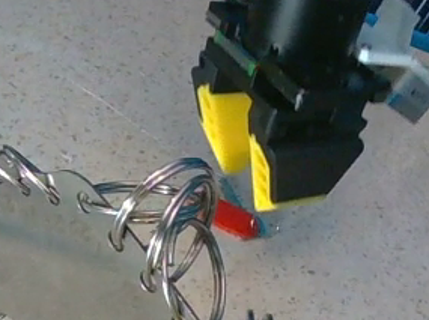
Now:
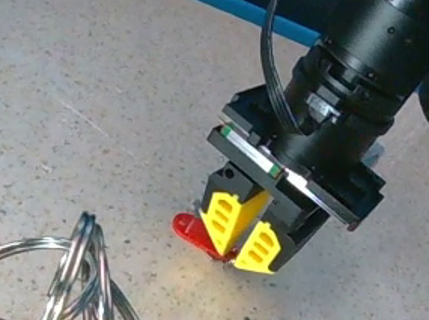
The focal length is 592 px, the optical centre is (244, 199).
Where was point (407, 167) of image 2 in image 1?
out of view
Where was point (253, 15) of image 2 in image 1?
out of view
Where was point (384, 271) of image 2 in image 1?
out of view
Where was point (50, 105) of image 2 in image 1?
[69, 92]
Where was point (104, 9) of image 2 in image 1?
out of view
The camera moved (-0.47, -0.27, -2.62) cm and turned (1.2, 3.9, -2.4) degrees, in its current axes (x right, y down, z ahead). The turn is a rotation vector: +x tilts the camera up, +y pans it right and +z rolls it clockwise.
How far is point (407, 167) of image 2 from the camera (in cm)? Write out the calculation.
Same point in image 1: out of view, so can't triangulate
Depth ≈ 64.7 cm
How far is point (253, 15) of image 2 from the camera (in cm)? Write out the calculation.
Same point in image 1: out of view, so can't triangulate
Depth ≈ 73.1 cm
